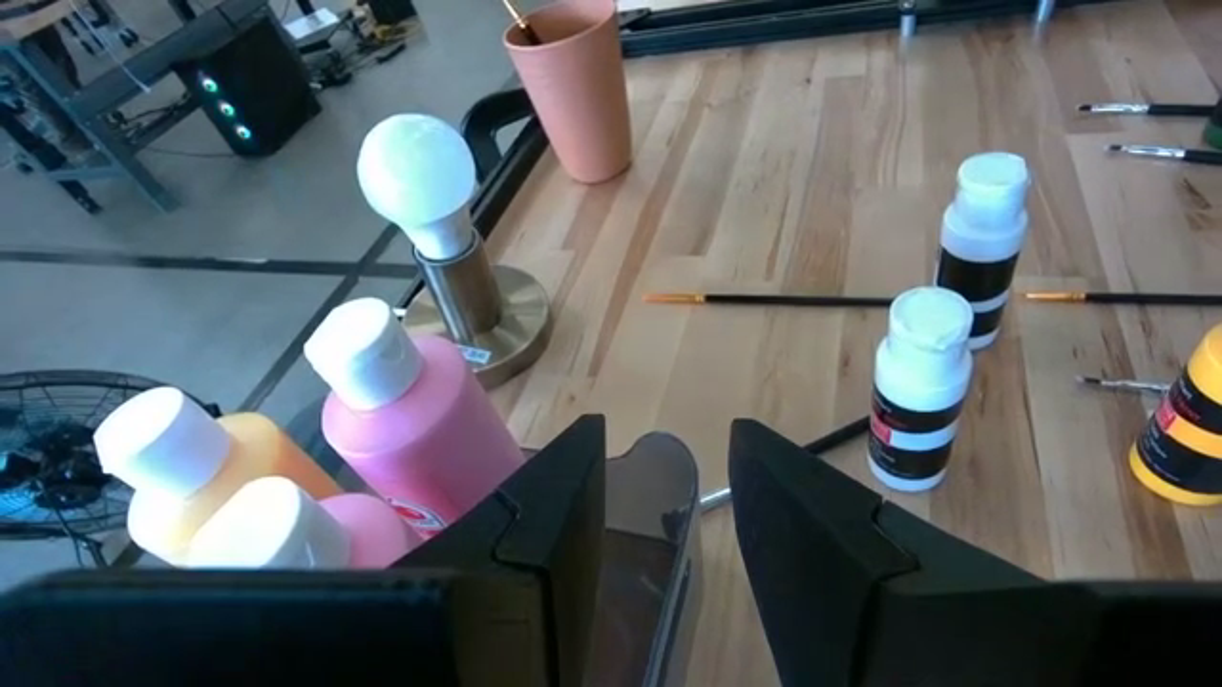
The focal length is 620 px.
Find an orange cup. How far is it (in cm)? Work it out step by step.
Pixel: (569, 67)
Edge pixels: (531, 99), (624, 86)
Size in the image = √((624 - 531)² + (99 - 86)²) = 94 px
Physical size ≈ 7.1 cm
Depth = focal length · physical size / size in the image = 620 · 7.1 / 94 = 46.8 cm
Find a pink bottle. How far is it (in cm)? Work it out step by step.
Pixel: (413, 428)
Edge pixels: (348, 463), (461, 355)
Size in the image = √((461 - 348)² + (463 - 355)²) = 156 px
Physical size ≈ 4.7 cm
Depth = focal length · physical size / size in the image = 620 · 4.7 / 156 = 18.7 cm
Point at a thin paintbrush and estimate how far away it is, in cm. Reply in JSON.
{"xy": [690, 298], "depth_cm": 39.4}
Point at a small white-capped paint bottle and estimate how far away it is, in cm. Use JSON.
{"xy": [923, 359], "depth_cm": 21.8}
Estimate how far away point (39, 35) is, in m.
2.58
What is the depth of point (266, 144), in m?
3.02
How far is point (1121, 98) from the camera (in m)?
0.43
